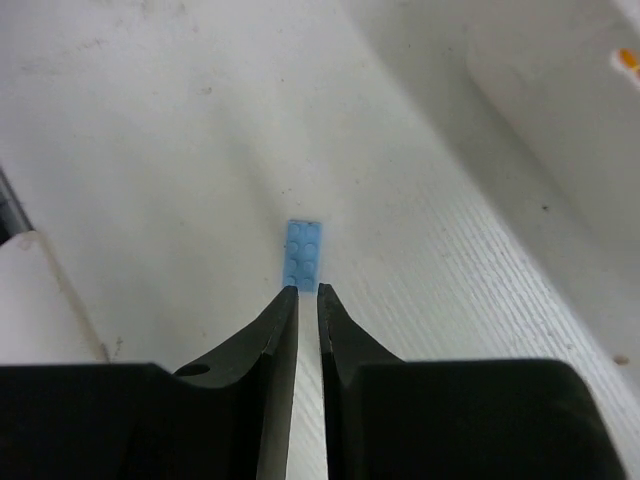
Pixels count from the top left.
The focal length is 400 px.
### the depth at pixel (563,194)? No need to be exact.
16 cm.

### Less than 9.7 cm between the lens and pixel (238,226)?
No.

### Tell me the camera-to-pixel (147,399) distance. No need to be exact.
4 cm.

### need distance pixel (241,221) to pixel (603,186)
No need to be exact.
14 cm.

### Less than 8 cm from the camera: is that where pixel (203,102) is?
No.

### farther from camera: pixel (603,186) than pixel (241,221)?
No.

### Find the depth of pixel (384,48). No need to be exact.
17 cm.

